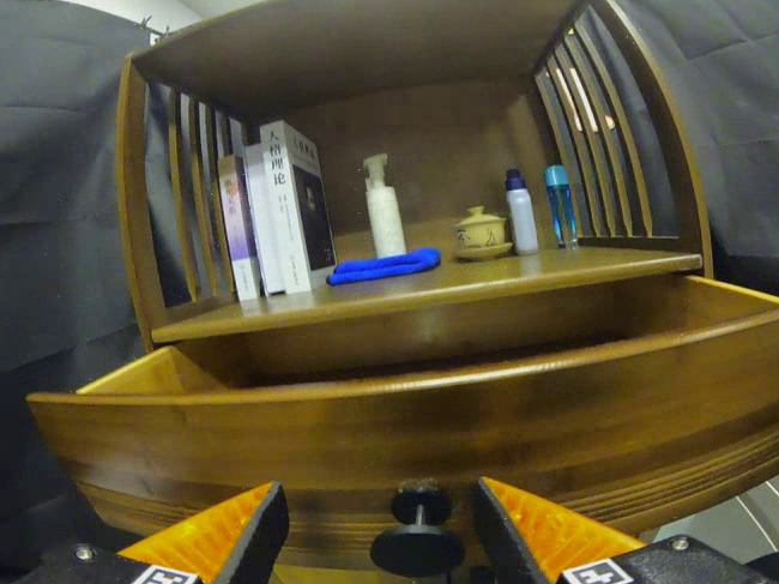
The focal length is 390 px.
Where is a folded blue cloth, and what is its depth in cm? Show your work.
Location: (382, 265)
Endpoints: (329, 276), (440, 257)
Apparent span = √((440 − 329)² + (276 − 257)²) = 113 px
Actual span ≈ 14.6 cm
Distance from the camera = focal length × actual span / apparent span = 390 × 14.6 / 113 = 50.4 cm
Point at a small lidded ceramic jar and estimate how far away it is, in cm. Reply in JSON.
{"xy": [483, 233], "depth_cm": 50.3}
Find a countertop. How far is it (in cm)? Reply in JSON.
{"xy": [556, 270], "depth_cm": 30.4}
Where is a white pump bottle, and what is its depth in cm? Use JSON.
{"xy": [382, 206], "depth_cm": 52.4}
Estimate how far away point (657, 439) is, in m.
0.143
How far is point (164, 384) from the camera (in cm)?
31.6
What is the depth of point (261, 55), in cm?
36.9
